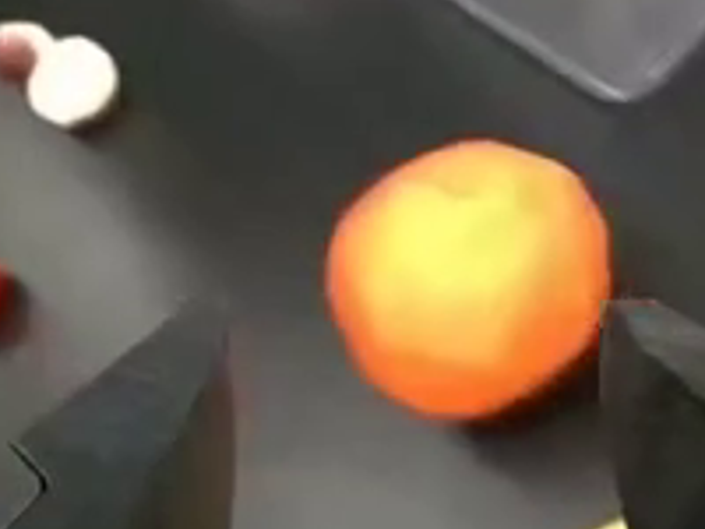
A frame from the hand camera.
depth of the spot at column 160, row 160
Options: 0.447 m | 0.222 m

0.447 m

depth of the spot at column 283, row 223
Options: 1.036 m | 0.647 m | 0.404 m | 0.252 m

0.404 m

depth of the spot at column 368, row 65
Options: 0.418 m | 0.826 m | 1.633 m | 0.212 m

0.418 m

depth of the spot at column 29, row 276
Options: 0.312 m | 0.452 m

0.452 m

depth of the spot at column 544, row 61
Options: 0.231 m | 0.380 m

0.380 m

depth of the spot at column 361, row 491
Options: 0.188 m | 0.346 m

0.346 m

